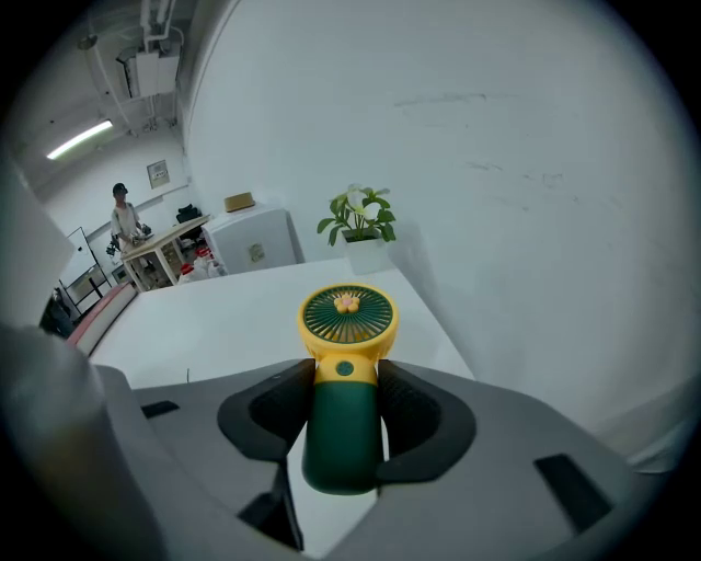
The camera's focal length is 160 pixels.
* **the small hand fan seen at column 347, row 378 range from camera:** 3.5 in.
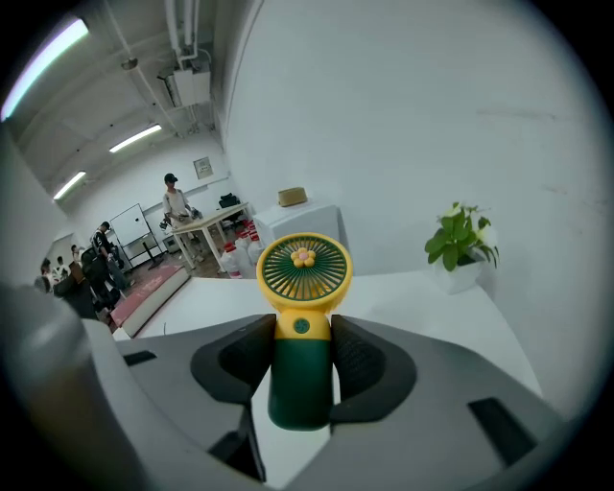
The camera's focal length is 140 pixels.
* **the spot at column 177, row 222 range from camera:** 84.1 in.
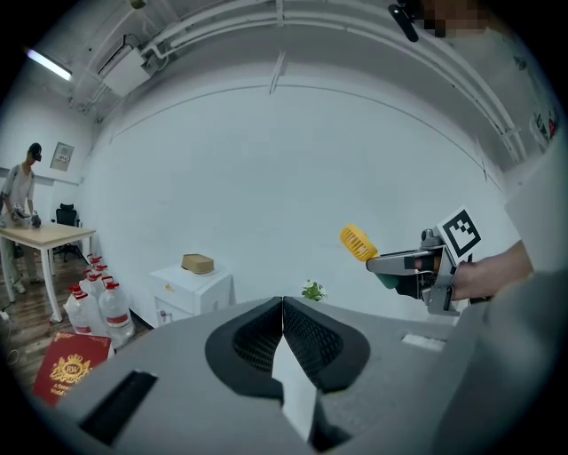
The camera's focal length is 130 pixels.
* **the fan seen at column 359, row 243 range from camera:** 8.3 in.
